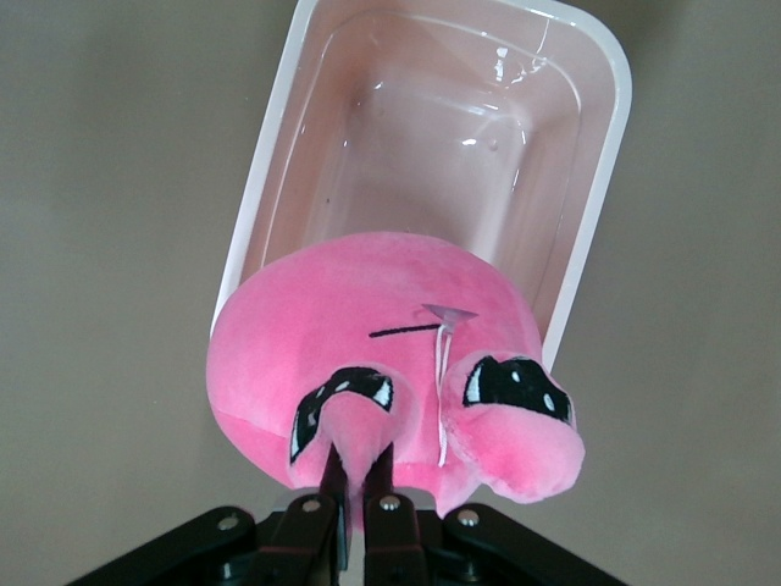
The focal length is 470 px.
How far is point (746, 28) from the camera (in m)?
0.454
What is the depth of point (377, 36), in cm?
40.1
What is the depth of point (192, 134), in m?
0.448
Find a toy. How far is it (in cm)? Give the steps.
Position in the image: (370, 341)
Edge pixels: (213, 335), (567, 398)
Apparent span = √((567 − 213)² + (398 − 335)²) = 360 px
Real span ≈ 15.7 cm
Depth = focal length × real span ÷ apparent span = 470 × 15.7 ÷ 360 = 20.5 cm
